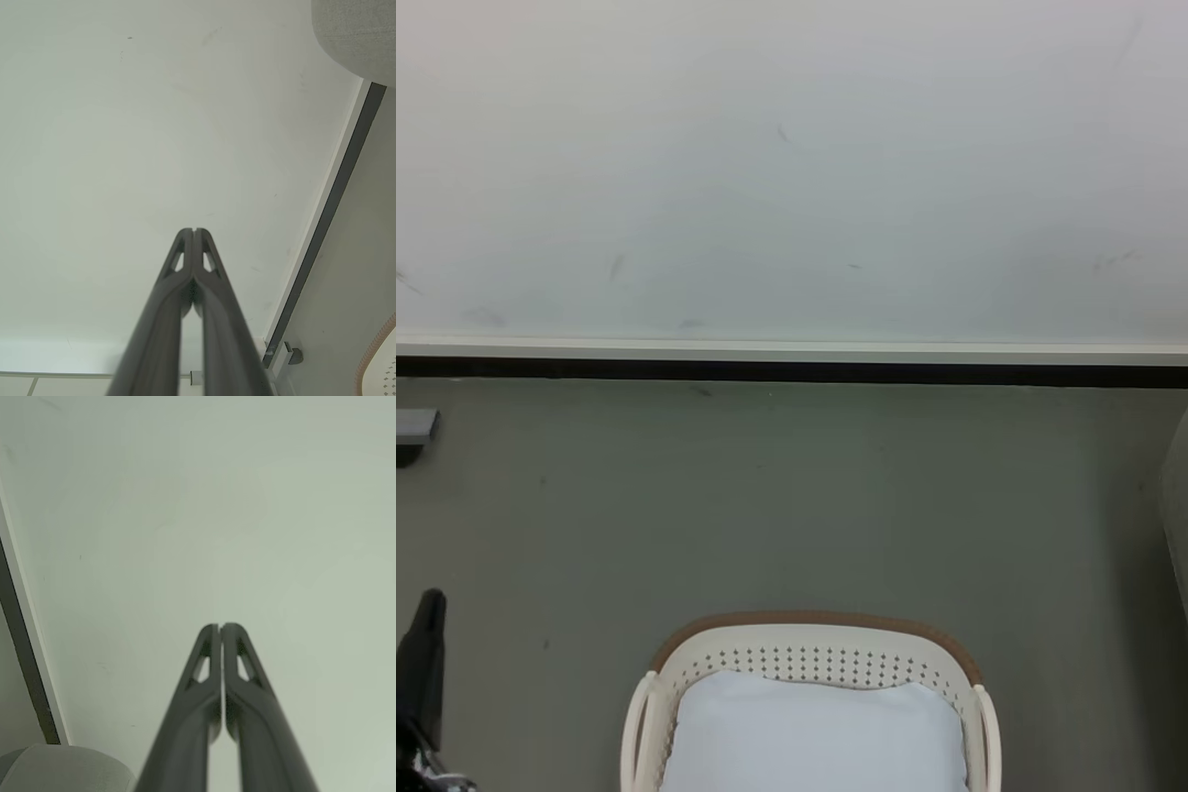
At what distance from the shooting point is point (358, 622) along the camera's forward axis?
2.531 ft

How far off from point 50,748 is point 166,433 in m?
0.656

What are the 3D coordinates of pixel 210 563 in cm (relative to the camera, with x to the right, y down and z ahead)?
(2.7, -6.3, 74.2)

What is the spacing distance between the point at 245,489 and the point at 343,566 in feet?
0.835

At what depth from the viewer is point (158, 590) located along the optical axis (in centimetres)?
77.7

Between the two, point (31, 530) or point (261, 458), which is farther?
point (31, 530)

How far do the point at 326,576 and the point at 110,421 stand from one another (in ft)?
1.654

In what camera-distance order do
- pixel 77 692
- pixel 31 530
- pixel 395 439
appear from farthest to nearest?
pixel 77 692 → pixel 31 530 → pixel 395 439

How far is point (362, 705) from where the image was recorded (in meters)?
0.870

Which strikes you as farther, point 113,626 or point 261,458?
point 113,626

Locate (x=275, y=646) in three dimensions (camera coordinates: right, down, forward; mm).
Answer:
(182, 122, 815)

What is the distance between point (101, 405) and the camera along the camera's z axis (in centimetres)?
63.0

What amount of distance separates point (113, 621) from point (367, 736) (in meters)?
0.722

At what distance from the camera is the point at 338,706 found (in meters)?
0.878

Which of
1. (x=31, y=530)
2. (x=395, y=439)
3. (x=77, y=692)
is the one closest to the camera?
(x=395, y=439)

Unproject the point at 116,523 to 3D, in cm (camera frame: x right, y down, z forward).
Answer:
(-15.9, -14.0, 72.0)

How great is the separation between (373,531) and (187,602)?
403 millimetres

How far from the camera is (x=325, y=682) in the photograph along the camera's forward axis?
0.849 meters

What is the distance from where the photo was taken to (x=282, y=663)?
834 millimetres

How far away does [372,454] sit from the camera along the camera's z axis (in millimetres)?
627

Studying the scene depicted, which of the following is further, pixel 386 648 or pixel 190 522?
pixel 386 648

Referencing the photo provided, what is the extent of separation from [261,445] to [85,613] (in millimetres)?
509

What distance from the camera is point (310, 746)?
944mm
